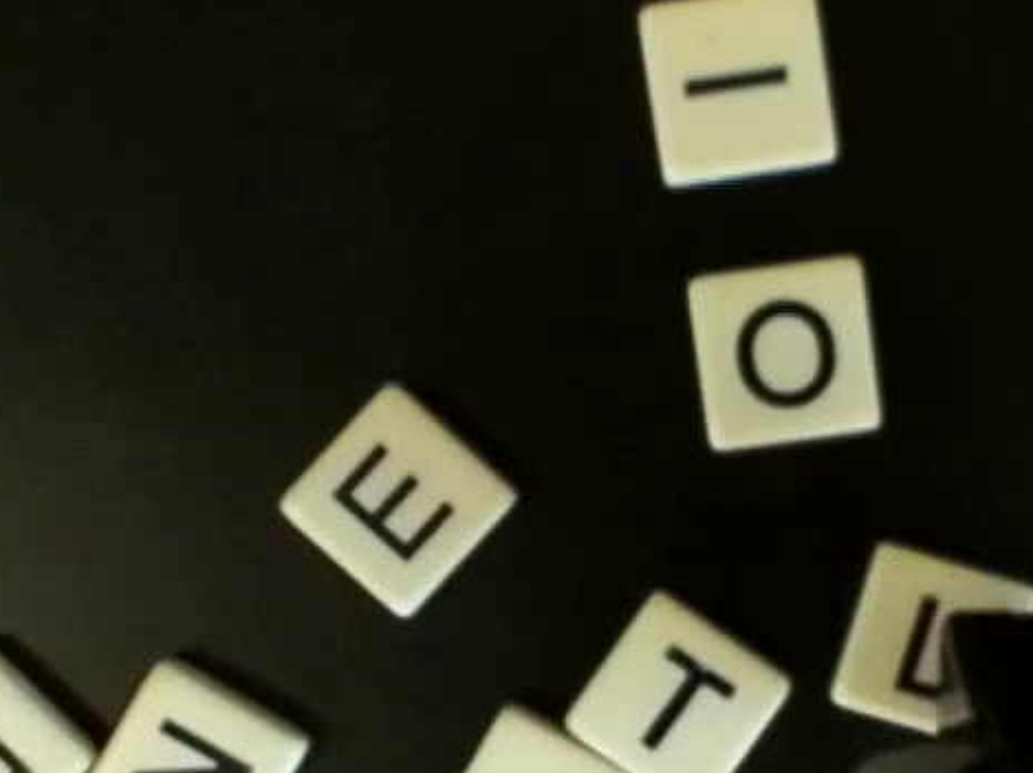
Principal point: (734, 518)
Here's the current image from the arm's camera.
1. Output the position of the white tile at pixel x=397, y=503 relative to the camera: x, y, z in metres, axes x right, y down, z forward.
[-0.036, -0.002, 0.174]
